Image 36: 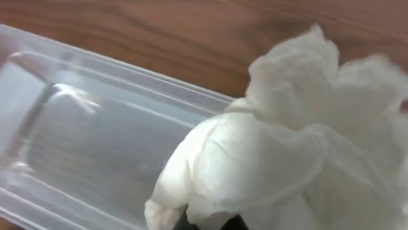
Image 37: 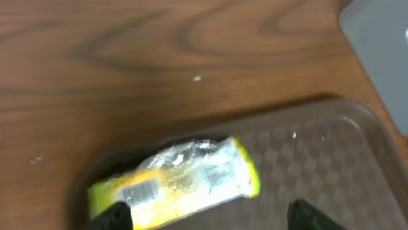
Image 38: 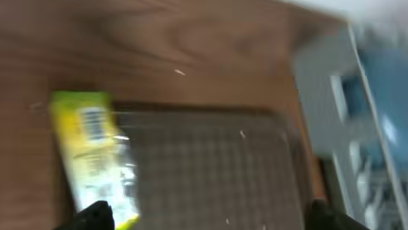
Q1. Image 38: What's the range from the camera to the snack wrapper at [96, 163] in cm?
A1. 23.4cm

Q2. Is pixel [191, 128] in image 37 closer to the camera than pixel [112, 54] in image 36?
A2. yes

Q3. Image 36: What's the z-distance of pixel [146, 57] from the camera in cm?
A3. 33.6cm

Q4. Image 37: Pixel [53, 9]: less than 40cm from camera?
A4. yes

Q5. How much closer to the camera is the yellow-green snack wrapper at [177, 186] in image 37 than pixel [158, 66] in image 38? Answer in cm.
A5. 11.6cm

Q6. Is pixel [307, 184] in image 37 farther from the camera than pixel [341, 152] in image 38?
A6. no

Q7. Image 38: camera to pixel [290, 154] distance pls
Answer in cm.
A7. 37.5cm

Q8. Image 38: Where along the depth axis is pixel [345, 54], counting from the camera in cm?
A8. 35.5cm

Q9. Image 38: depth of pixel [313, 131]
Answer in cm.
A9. 39.7cm

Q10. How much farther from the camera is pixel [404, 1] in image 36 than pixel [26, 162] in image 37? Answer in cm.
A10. 11.2cm

